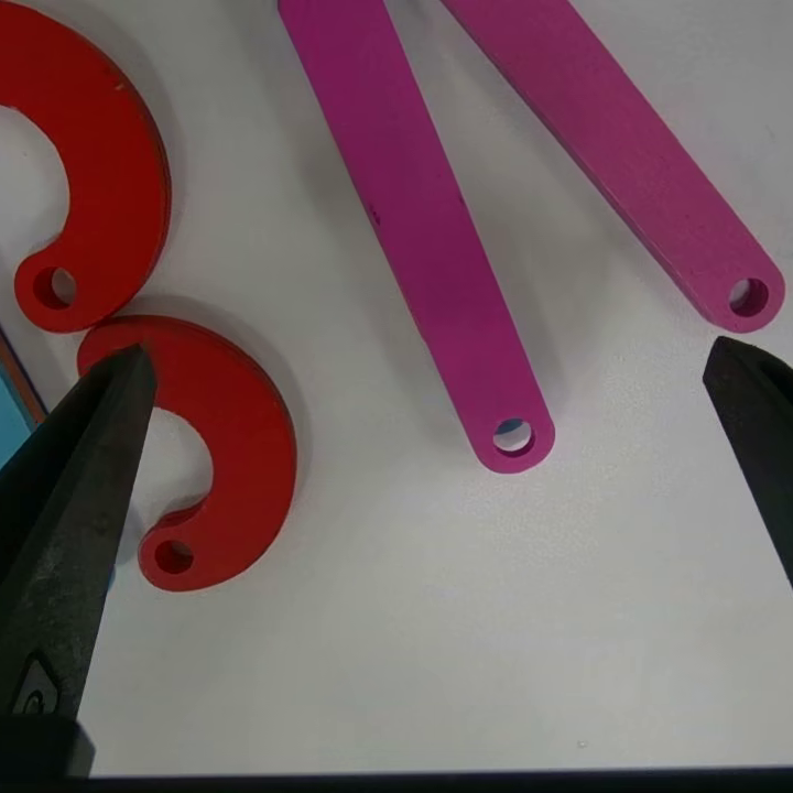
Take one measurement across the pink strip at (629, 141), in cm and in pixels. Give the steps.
True size: about 1.9 cm
Edges: (588, 176), (659, 117)
Size in pixels = sqrt((659 - 588)^2 + (176 - 117)^2) = 92 px
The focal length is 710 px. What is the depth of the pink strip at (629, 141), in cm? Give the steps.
Distance = focal length * true size / size in pixels = 710 * 1.9 / 92 = 14.7 cm
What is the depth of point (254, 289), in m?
0.17
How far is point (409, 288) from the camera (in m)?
0.16
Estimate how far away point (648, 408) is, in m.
0.18
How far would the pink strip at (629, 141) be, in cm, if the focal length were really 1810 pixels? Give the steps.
Distance = focal length * true size / size in pixels = 1810 * 1.9 / 92 = 37.4 cm
